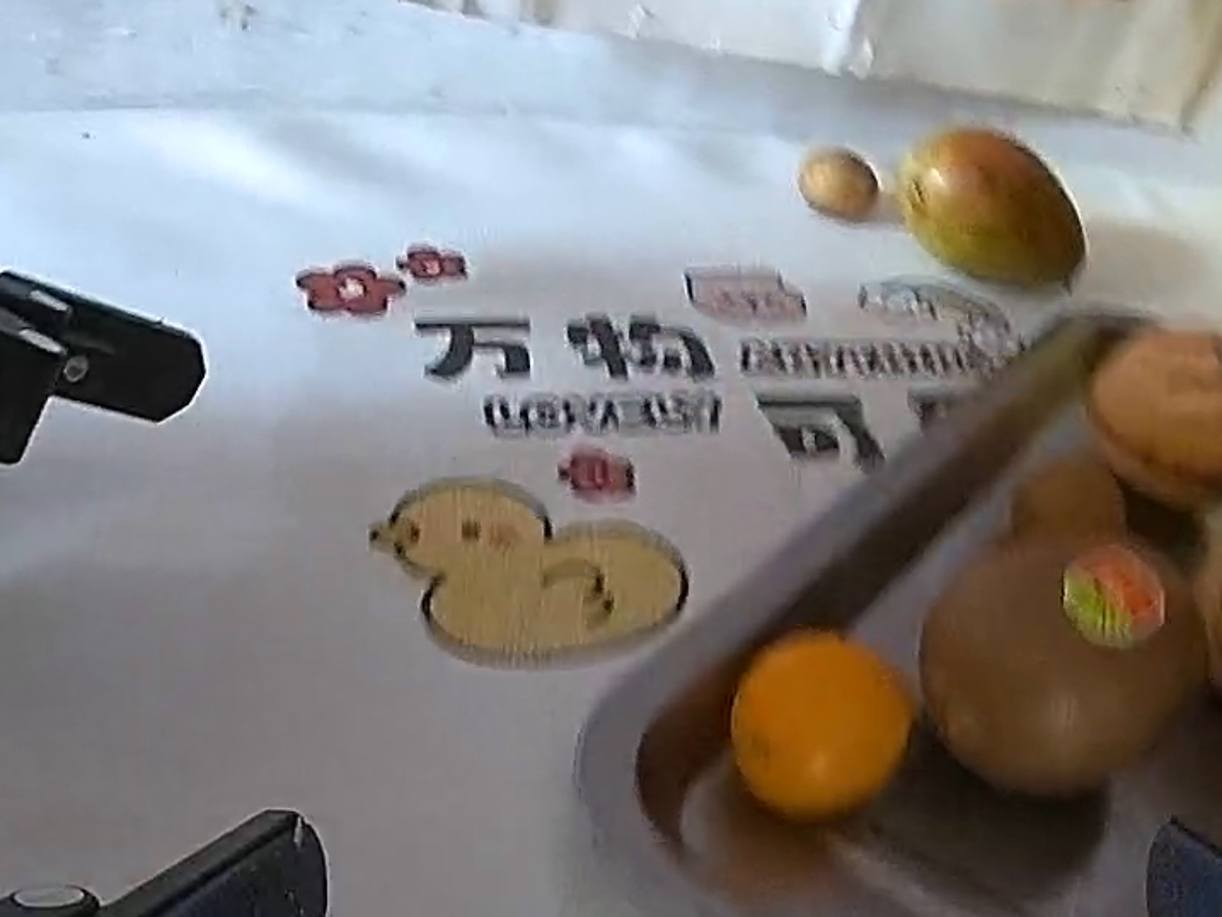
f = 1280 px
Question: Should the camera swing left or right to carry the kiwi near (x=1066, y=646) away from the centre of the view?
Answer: left

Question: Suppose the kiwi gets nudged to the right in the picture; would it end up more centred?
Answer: no

